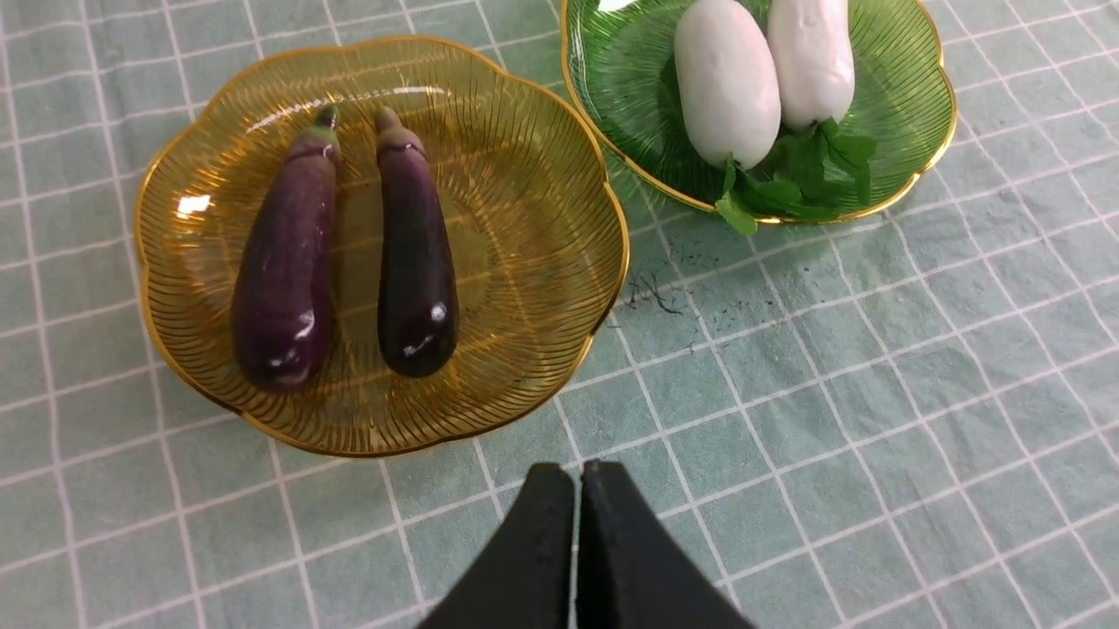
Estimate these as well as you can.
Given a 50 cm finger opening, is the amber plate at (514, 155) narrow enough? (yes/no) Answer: yes
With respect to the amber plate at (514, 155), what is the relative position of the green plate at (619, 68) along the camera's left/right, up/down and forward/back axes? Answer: right by 7 cm, up by 7 cm and forward by 4 cm
